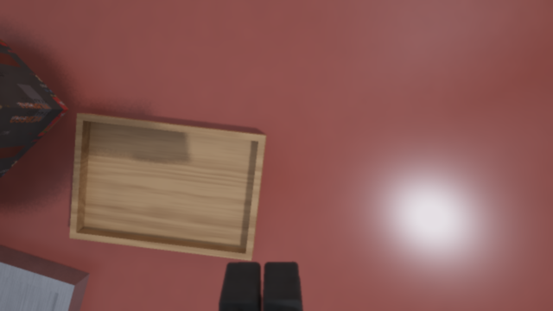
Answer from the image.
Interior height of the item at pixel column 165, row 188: 0.8 cm
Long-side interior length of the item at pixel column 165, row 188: 9.5 cm
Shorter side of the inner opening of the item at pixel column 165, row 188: 6.3 cm
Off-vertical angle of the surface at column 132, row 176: 90 deg
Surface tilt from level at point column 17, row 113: 90 deg
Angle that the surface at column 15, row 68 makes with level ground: 90 deg
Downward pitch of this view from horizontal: 84 deg
